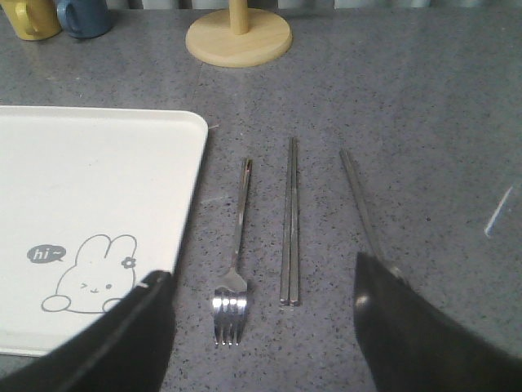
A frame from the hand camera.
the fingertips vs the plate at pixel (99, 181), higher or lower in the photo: lower
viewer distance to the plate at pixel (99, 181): 38.7 cm
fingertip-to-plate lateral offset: left by 15.8 cm
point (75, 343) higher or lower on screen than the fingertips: lower
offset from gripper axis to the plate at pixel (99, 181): left by 15.8 cm, then down by 6.1 cm
